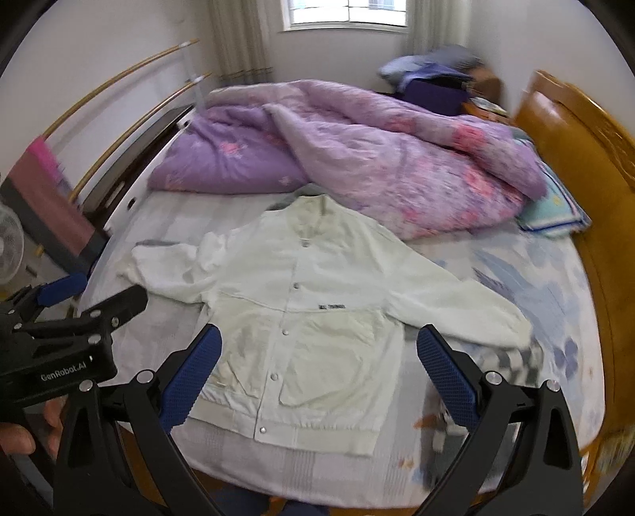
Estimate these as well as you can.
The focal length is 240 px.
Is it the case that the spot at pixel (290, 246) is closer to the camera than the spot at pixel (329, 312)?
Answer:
No.
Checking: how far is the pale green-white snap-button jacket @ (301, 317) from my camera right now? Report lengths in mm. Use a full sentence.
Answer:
The pale green-white snap-button jacket @ (301, 317) sits 596 millimeters from the camera.
